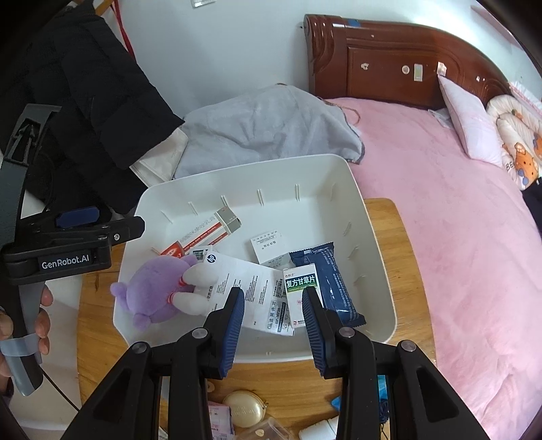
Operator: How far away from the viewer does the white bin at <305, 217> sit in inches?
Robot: Looks like 12.6 inches.
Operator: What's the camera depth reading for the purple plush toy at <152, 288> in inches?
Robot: 7.5 inches from the camera.
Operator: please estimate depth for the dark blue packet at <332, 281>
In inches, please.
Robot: The depth is 9.3 inches.
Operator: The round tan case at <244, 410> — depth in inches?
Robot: Looks like 7.3 inches.
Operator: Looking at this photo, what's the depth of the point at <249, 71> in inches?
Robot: That's 25.4 inches.
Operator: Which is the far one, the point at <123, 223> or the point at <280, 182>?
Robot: The point at <280, 182>, I'd say.
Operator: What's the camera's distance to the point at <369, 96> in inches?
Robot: I'd estimate 24.9 inches.
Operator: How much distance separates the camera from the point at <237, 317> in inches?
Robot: About 3.9 inches from the camera.
